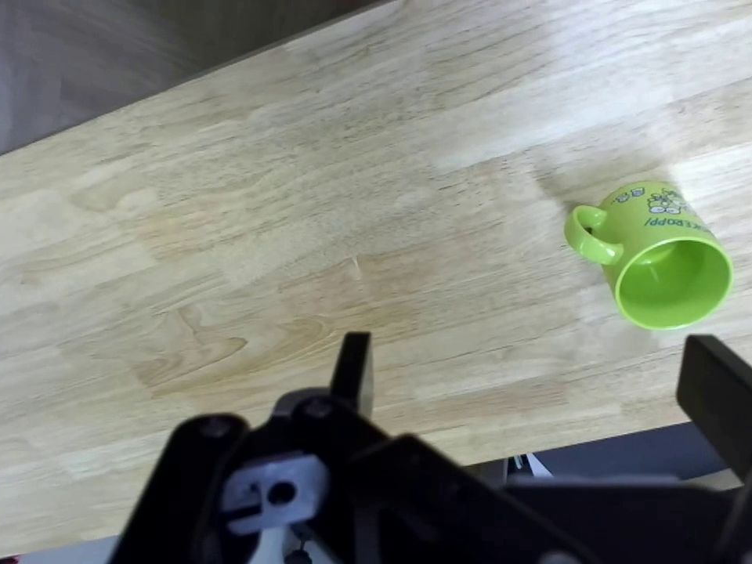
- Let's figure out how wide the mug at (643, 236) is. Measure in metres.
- 0.080 m.
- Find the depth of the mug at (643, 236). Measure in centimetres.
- 42.3 cm.
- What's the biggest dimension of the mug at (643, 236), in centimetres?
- 12.3 cm.
